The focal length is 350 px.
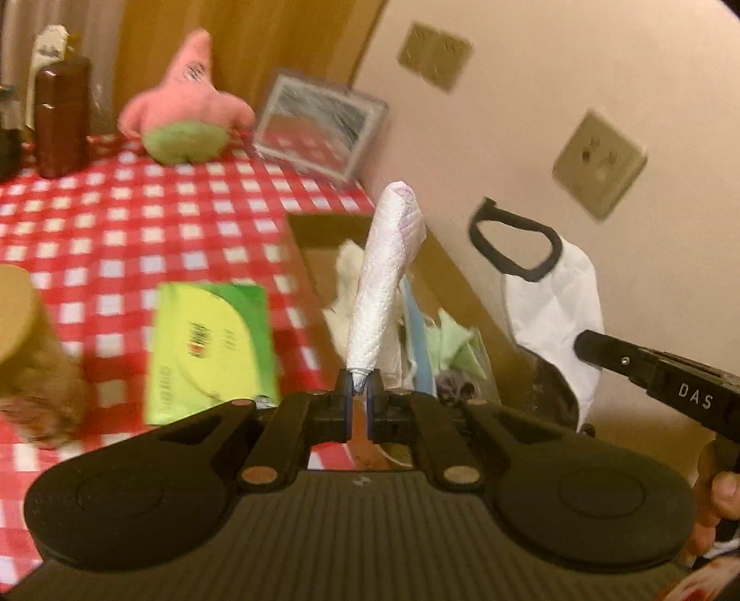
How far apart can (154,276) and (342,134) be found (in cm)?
39.1

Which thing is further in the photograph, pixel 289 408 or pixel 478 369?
pixel 478 369

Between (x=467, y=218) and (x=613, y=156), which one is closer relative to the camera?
(x=613, y=156)

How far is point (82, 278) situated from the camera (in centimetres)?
30.4

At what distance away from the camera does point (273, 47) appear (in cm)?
53.1

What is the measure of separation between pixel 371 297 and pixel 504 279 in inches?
4.01

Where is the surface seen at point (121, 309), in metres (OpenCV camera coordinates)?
(-0.255, 0.017, 0.303)

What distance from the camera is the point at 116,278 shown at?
1.067 ft

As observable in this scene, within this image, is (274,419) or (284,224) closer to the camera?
(274,419)

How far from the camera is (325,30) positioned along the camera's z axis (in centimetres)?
54.0

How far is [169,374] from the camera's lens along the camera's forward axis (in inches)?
8.07

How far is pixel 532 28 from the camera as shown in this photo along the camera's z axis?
11.73 inches

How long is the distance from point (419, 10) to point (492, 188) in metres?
0.39

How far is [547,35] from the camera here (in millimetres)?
284

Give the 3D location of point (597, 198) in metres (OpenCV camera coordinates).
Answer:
(0.242, -0.098, 0.282)

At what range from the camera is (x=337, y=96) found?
529mm

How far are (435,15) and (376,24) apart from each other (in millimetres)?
188

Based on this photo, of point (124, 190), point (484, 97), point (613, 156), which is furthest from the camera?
point (124, 190)

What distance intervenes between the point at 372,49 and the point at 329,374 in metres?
0.65

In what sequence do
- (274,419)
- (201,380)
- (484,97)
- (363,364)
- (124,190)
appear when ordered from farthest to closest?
1. (124,190)
2. (484,97)
3. (201,380)
4. (363,364)
5. (274,419)

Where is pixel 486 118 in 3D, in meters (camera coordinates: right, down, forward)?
(0.168, -0.233, 0.395)

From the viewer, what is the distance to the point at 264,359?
0.800 feet

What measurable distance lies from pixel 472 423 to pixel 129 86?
731 millimetres
